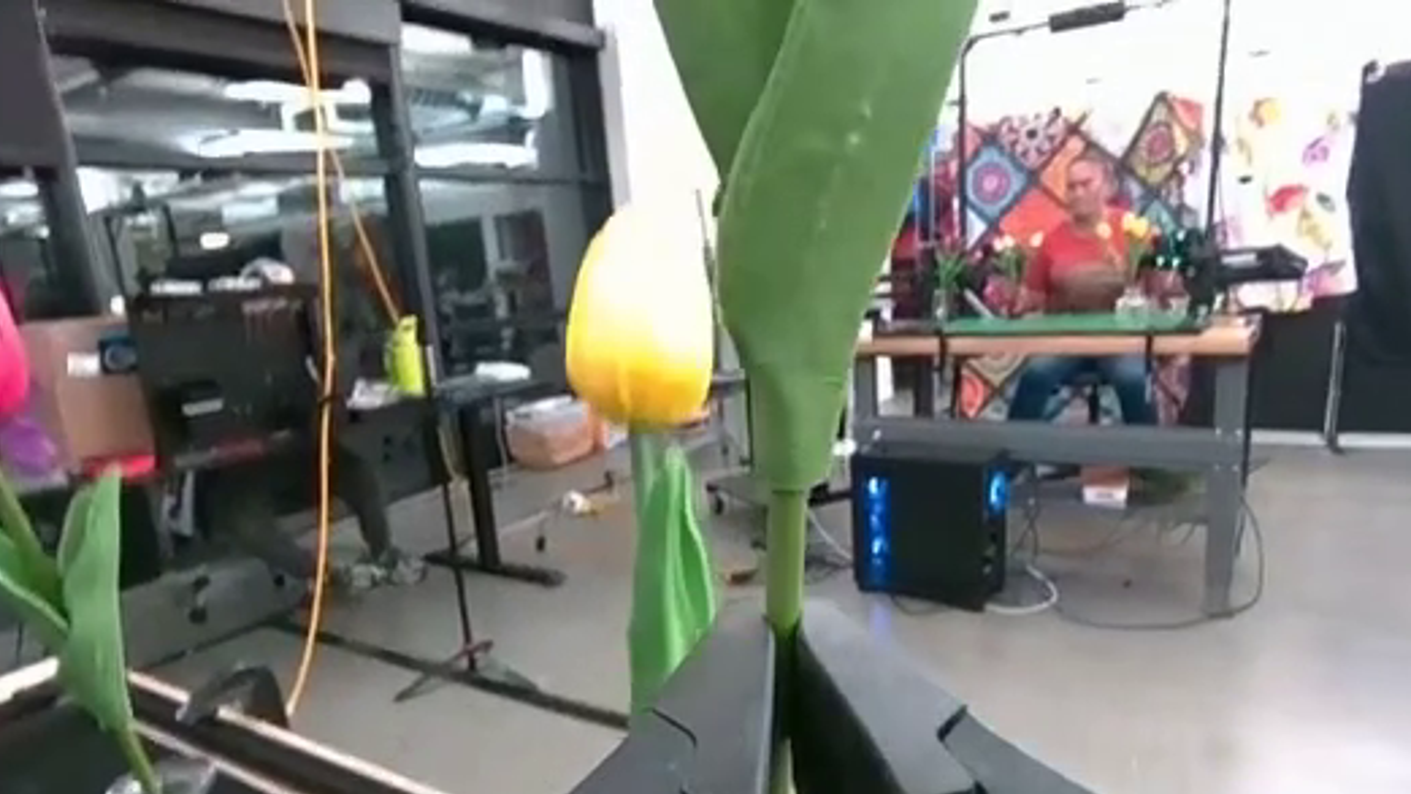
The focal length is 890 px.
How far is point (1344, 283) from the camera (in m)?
3.809
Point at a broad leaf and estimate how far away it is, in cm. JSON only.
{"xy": [824, 166], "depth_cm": 8.6}
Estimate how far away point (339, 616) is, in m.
3.271
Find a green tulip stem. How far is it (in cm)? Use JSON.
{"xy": [20, 527], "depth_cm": 25.1}
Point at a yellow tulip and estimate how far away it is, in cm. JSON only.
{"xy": [637, 340], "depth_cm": 17.0}
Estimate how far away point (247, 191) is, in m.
3.915
